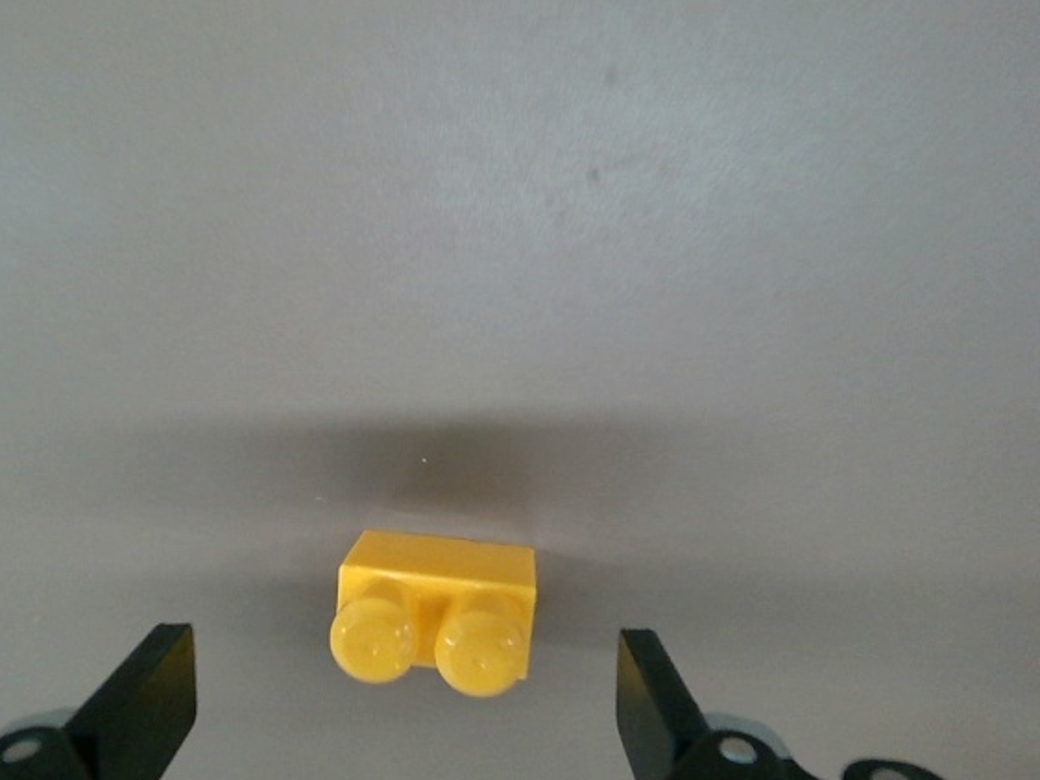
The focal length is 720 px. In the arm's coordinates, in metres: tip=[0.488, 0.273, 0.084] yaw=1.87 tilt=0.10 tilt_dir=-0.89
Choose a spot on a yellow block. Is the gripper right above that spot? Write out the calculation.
Yellow block: at (446, 603)
Spot straight below the gripper: (449, 517)
Offset right in the picture ~ 0.003 m
Offset up in the picture ~ -0.015 m
Picture right, in the arm's axes = (cos(yaw), sin(yaw)) = (cos(1.87), sin(1.87)) = (-0.295, 0.956)
Picture up, in the arm's axes = (-sin(yaw), cos(yaw)) = (-0.956, -0.295)
Move = offset right * picture right + offset up * picture up = 0.003 * (-0.295, 0.956) + (-0.015) * (-0.956, -0.295) = (0.013, 0.007) m
Goal = tip + move = (0.488, 0.273) + (0.013, 0.007) = (0.501, 0.280) m
Distance to move = sqrt(0.013**2 + 0.007**2) = 0.015 m
Lined up (within 0.02 m)? 0.015 < 0.02, so yes
